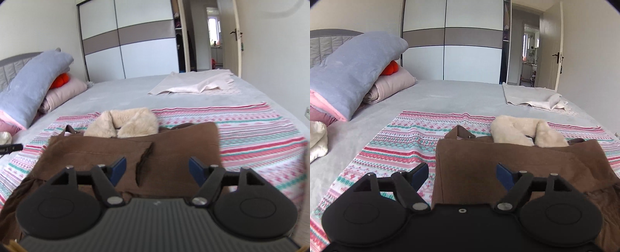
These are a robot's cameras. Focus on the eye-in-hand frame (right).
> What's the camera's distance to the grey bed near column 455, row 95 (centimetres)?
96.1 centimeters.
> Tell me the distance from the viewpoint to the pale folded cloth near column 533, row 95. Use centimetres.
106.1 centimeters.
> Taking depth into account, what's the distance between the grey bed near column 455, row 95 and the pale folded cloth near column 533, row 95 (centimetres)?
63.9 centimeters.
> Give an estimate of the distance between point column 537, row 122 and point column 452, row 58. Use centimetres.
186.7 centimeters.
